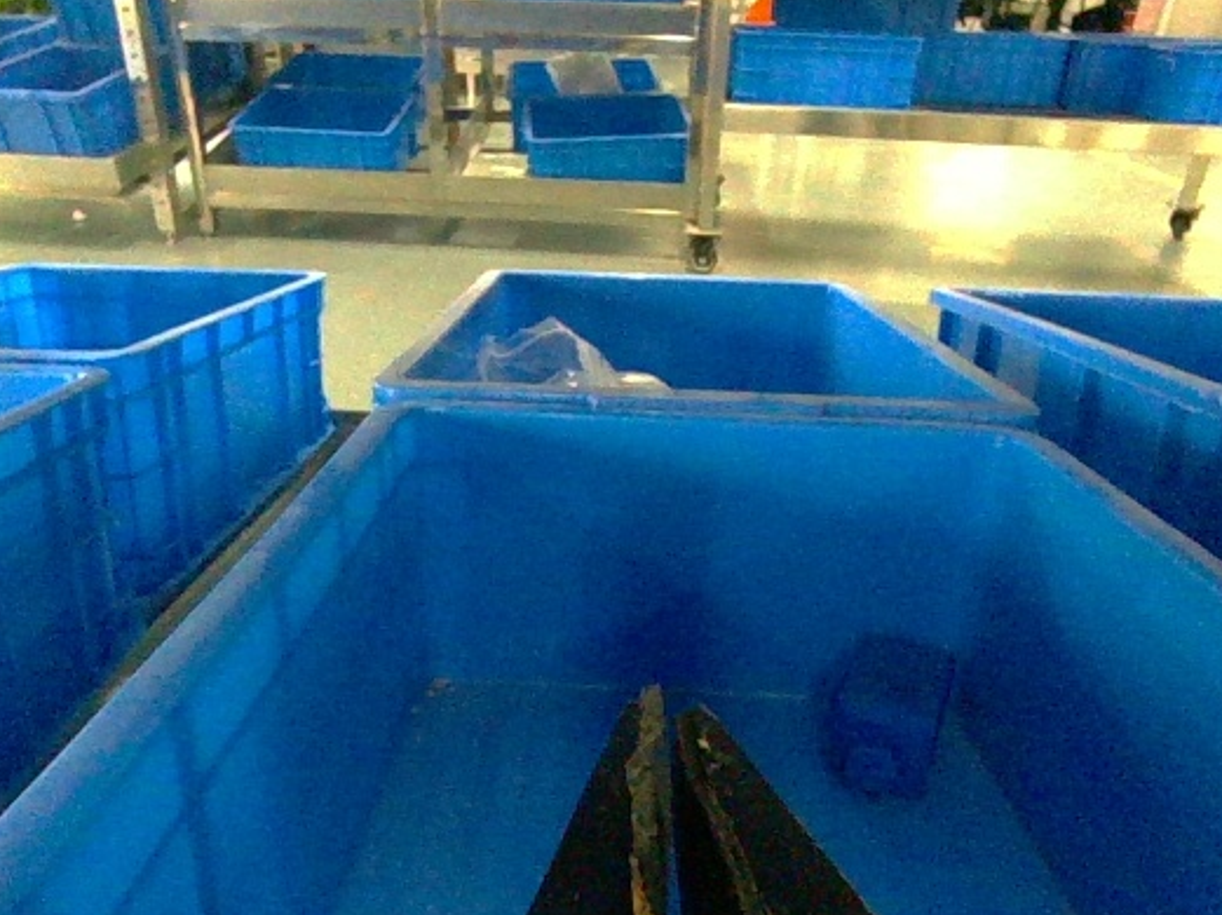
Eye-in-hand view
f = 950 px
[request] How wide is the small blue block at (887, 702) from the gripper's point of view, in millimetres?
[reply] Roughly 48mm.
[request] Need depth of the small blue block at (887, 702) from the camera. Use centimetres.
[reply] Roughly 43.8cm.
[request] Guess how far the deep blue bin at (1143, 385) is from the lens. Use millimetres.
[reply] Roughly 544mm.
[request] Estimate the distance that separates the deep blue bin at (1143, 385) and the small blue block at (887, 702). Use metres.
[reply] Roughly 0.267m.
